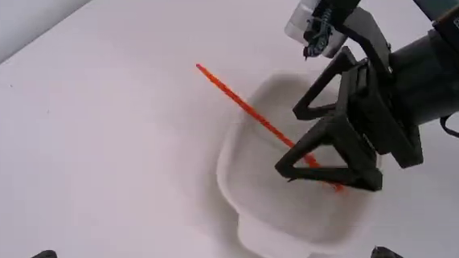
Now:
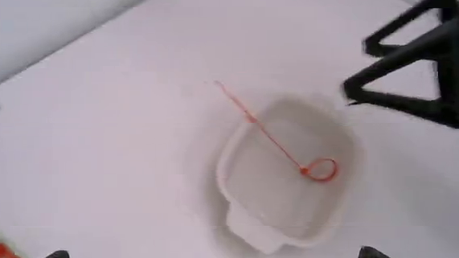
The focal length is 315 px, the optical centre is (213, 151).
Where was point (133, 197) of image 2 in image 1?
[125, 217]
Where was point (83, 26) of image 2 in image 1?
[45, 25]
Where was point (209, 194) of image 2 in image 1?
[215, 201]
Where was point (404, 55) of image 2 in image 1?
moved
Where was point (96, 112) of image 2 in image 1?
[70, 121]
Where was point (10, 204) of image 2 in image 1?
out of view
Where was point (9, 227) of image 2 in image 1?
out of view
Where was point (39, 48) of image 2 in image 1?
out of view
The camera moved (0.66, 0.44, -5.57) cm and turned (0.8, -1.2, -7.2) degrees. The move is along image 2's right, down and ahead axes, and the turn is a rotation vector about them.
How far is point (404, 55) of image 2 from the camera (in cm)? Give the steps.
Match in image 1: it moved, so can't triangulate
Estimated depth ≈ 19.1 cm
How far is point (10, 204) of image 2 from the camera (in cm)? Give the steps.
Match in image 1: out of view, so can't triangulate
Estimated depth ≈ 30.7 cm
